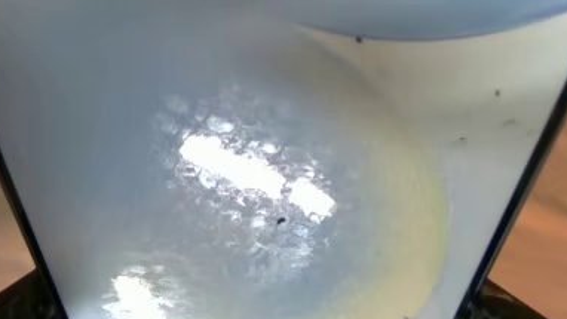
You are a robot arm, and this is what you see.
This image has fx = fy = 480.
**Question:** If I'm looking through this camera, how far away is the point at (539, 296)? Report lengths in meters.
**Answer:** 0.175

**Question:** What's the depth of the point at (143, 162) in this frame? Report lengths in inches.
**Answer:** 2.8

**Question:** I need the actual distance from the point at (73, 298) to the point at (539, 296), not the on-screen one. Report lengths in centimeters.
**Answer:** 15.6

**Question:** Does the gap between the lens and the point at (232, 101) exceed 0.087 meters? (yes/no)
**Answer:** no

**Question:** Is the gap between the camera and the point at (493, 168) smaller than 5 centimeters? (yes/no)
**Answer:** no

